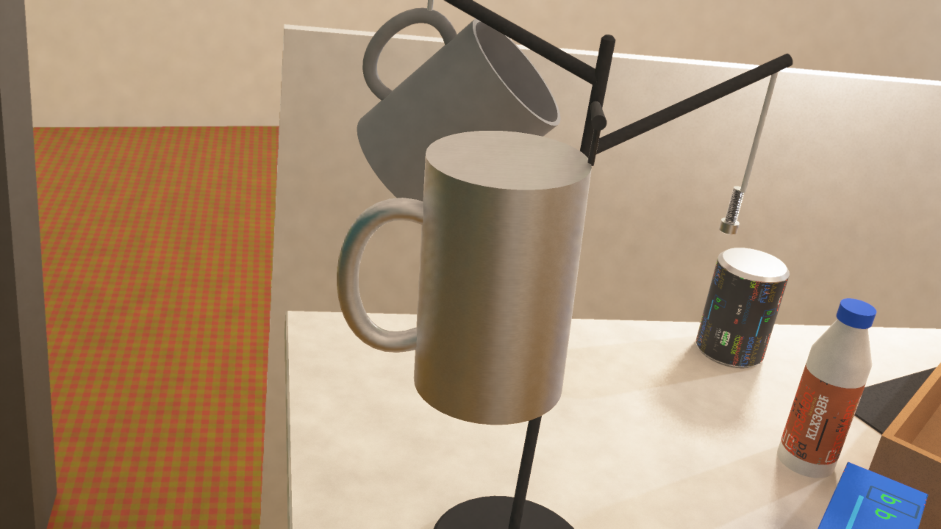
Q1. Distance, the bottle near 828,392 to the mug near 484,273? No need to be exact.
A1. It comes to 559 millimeters.

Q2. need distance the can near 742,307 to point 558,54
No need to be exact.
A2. That's roughly 511 millimeters.

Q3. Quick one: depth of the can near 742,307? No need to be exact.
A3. 1027 millimeters, roughly.

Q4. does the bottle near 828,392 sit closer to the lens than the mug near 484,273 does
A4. No.

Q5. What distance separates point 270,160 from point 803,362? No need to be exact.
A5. I get 2583 millimeters.

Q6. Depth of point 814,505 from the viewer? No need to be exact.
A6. It's roughly 868 millimeters from the lens.

